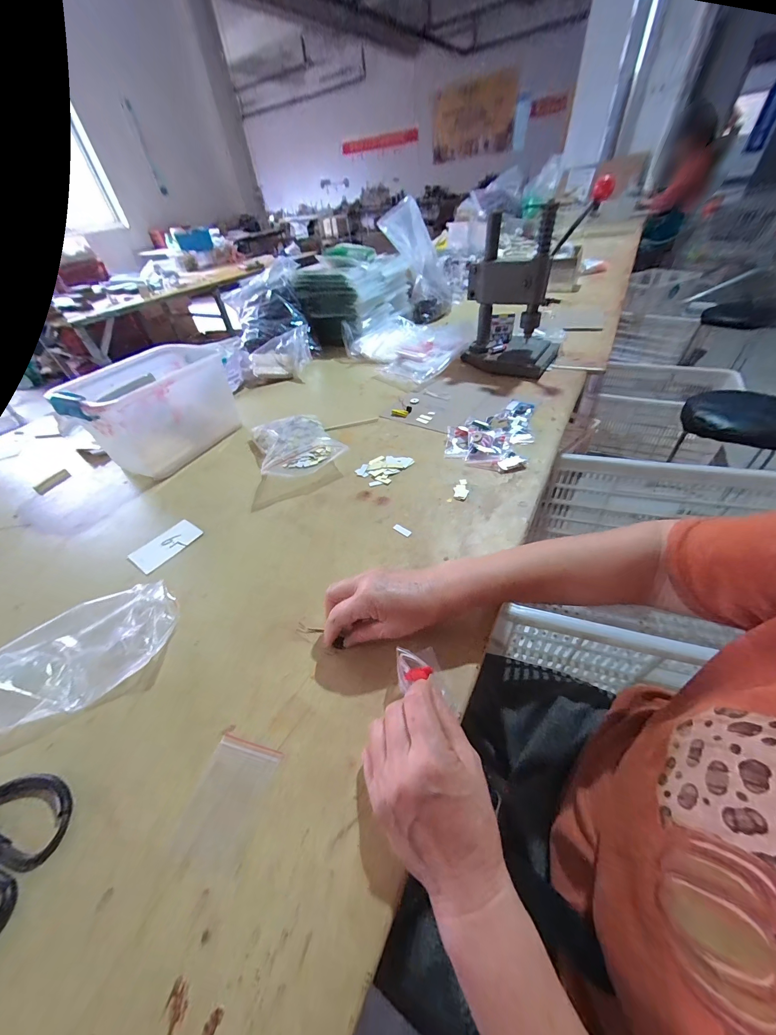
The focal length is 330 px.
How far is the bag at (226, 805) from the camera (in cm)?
27.5
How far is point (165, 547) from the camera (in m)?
0.511
